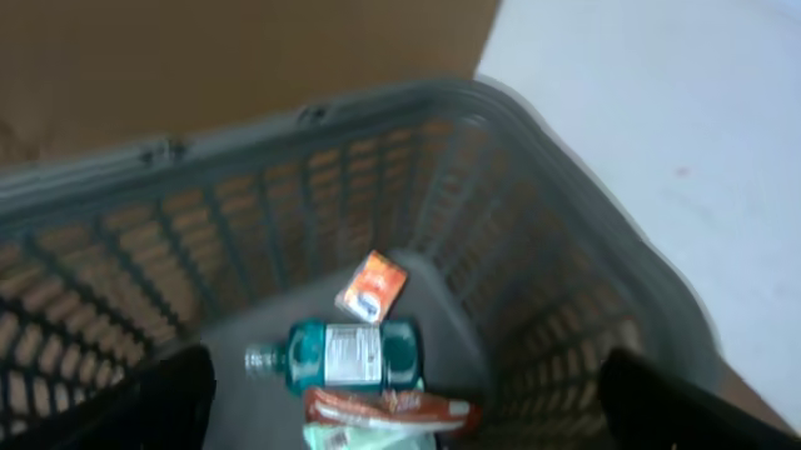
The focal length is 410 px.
[request] Could a parallel gripper set to 3 centimetres close around the small orange tissue packet seen at 366,299?
[reply] No
